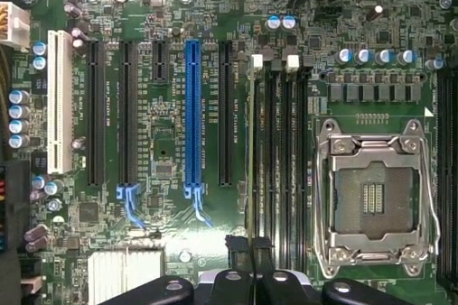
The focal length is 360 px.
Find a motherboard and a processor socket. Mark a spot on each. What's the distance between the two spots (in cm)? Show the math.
Motherboard: at (283, 109), depth ≈ 23.2 cm
Processor socket: at (373, 210), depth ≈ 23.2 cm
Difference across the image ≈ 8.9 cm
Depth difference = 23.2 - 23.2 = 0.0 cm
Straight-line distance = √(difference across the image² + depth difference²) = √(8.9² + 0.0²) = 8.9 cm
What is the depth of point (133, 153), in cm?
22.8
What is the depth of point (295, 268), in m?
0.231
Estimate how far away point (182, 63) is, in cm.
23.1
